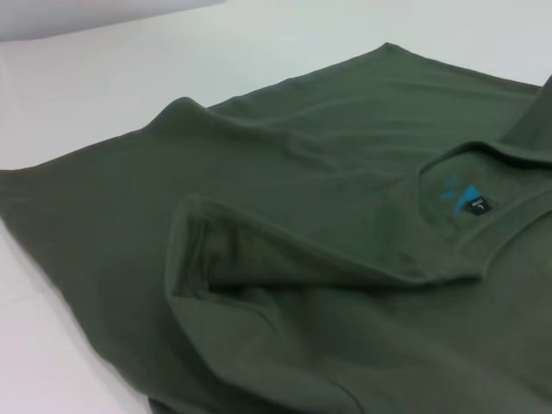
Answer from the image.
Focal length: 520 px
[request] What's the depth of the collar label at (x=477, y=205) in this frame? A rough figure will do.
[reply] 388 mm
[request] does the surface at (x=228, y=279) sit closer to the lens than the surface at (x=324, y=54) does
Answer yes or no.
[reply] Yes
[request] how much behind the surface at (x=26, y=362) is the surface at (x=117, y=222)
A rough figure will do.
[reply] 104 mm
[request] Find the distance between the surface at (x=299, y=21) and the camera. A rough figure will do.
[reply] 823 mm
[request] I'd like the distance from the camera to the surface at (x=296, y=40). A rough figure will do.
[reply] 742 mm
